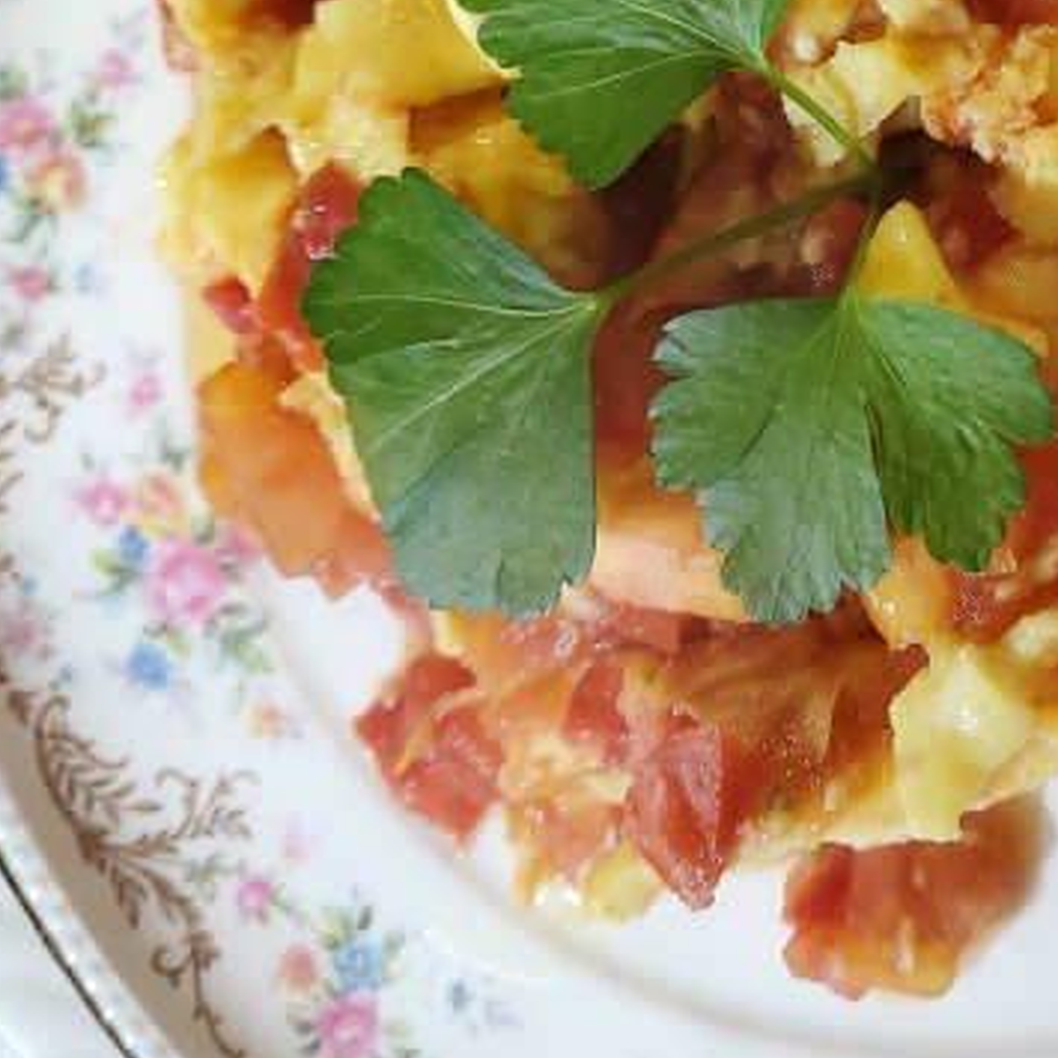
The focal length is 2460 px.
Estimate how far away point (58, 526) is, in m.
0.25
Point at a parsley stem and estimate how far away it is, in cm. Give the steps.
Location: (740, 236)
Edge pixels: (594, 296), (880, 189)
Size in the image = √((880 − 594)² + (296 − 189)²) = 305 px
Real size ≈ 2.4 cm
Distance from the camera = focal length × real size ÷ size in the image = 2460 × 2.4 ÷ 305 = 19.4 cm
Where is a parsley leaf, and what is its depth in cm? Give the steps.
Location: (463, 397)
Edge pixels: (391, 183), (529, 612)
Size in the image = √((529 − 391)² + (612 − 183)²) = 451 px
Real size ≈ 3.6 cm
Distance from the camera = focal length × real size ÷ size in the image = 2460 × 3.6 ÷ 451 = 19.6 cm
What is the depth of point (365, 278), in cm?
19.5
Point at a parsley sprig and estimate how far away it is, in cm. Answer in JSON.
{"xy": [743, 377], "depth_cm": 18.9}
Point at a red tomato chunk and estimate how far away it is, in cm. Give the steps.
Location: (904, 907)
Edge pixels: (785, 955), (1032, 856)
Size in the image = √((1032 − 785)² + (955 − 856)²) = 266 px
Real size ≈ 2.5 cm
Distance from the camera = focal length × real size ÷ size in the image = 2460 × 2.5 ÷ 266 = 23.1 cm
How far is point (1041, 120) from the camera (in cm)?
20.2
